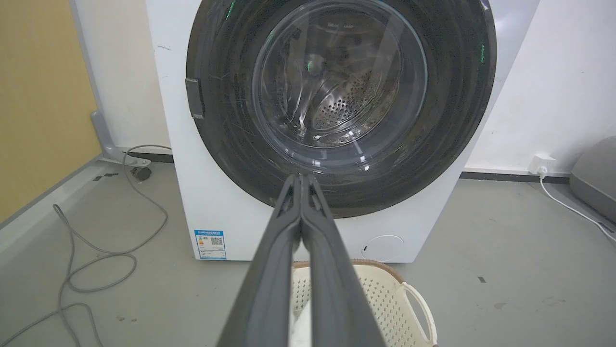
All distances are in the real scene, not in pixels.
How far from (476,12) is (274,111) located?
35.2cm

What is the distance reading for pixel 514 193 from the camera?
1.08 meters

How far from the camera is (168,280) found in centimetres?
60.2

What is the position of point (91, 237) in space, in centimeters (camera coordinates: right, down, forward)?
(-64.9, 21.0, 68.8)

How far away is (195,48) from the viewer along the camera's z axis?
0.34 metres

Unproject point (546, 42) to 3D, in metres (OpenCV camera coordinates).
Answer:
(0.929, -0.489, 0.850)

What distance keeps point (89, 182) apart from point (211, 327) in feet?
2.65

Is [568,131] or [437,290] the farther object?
[568,131]

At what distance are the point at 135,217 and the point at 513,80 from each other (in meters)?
1.51

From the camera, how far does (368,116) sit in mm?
497

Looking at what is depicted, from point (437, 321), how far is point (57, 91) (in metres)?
1.29

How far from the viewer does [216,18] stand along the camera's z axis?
1.059 ft

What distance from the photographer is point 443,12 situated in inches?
12.94

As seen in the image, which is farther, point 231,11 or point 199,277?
point 199,277

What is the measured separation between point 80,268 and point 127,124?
1.893 feet

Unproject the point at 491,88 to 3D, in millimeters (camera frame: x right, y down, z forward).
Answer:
(299, -129, 371)

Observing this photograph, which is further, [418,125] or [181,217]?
[181,217]

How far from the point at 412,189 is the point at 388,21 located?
31.0cm

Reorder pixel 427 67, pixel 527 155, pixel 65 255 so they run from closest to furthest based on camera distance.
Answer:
pixel 427 67 → pixel 65 255 → pixel 527 155

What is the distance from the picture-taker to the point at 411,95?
44.4 cm

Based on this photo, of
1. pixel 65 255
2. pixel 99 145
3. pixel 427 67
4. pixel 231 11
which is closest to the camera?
pixel 231 11

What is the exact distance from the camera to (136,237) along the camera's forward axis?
0.71m

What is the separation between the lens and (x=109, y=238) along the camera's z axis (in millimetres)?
693
